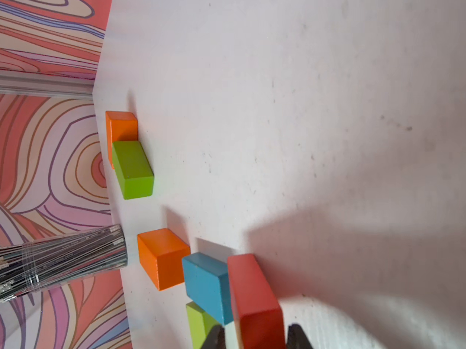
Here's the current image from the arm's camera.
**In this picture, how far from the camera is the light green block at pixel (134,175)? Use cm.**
26.6 centimetres

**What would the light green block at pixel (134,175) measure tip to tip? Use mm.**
65 millimetres

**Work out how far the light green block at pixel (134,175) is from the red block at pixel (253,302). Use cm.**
22.3 centimetres

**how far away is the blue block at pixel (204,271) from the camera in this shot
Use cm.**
16.3 centimetres

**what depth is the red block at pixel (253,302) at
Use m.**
0.095 metres

